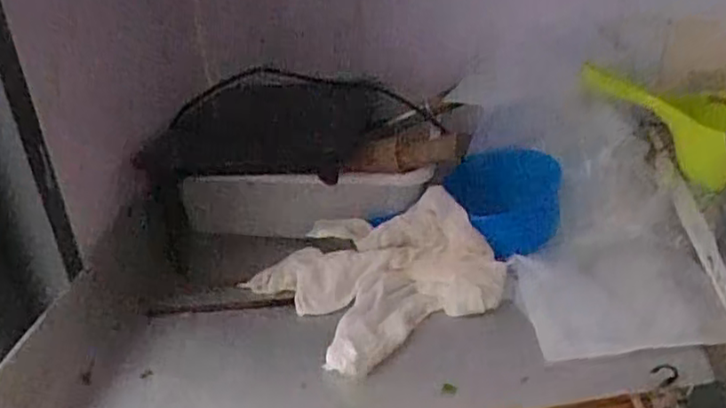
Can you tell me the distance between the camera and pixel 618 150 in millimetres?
921

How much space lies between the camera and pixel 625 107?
1.012 meters

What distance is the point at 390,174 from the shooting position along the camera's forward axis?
2.918ft

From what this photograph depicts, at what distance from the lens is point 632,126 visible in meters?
1.020

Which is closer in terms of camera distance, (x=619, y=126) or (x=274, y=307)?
(x=274, y=307)

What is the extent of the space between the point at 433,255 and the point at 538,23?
1.517 ft

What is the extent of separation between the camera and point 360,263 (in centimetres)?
87.3

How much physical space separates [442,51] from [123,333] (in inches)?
26.53

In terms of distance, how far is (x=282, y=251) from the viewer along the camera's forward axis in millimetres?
1046

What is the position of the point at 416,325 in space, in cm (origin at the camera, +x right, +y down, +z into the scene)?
(6.3, 14.4, 77.9)

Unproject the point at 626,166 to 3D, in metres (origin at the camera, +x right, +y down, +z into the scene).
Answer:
(0.365, -0.052, 0.920)

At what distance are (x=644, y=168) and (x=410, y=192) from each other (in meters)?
0.342

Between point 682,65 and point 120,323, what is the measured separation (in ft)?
2.931

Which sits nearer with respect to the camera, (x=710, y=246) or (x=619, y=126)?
(x=710, y=246)

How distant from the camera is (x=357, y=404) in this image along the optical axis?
0.684m

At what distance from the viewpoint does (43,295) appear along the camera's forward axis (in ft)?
2.532

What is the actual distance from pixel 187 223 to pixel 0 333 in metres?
0.315

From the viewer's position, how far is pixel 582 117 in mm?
992

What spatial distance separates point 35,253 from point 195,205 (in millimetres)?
252

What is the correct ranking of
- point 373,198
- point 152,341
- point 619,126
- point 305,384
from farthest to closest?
1. point 619,126
2. point 373,198
3. point 152,341
4. point 305,384

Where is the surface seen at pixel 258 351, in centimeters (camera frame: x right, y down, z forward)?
(-12.7, 17.9, 79.5)

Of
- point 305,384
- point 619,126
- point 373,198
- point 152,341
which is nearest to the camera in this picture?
point 305,384

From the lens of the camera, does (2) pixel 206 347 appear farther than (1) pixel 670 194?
No
